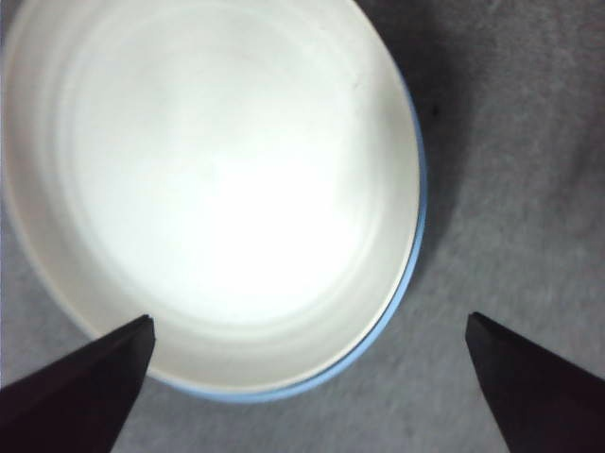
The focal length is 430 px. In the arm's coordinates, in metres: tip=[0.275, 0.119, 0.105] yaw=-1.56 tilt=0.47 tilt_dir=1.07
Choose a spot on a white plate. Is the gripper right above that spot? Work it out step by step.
White plate: pixel (213, 175)
Where the gripper would land: (375, 272)
Gap right in the picture ≈ -0.087 m
Gap up in the picture ≈ 0.041 m
Picture right, in the arm's axes = (cos(yaw), sin(yaw)) = (cos(-1.56), sin(-1.56)) = (0.011, -1.000)
Picture up, in the arm's axes = (-sin(yaw), cos(yaw)) = (1.000, 0.011)
Move = gap right × picture right + gap up × picture up = -0.087 × (0.011, -1.000) + 0.041 × (1.000, 0.011) = (0.040, 0.087) m
New position = tip + move = (0.275, 0.119) + (0.040, 0.087) = (0.315, 0.206) m
Length of the move = √(0.040² + 0.087²) = 0.096 m
Lined up (within 0.02 m)? 0.096 ≥ 0.02, so no
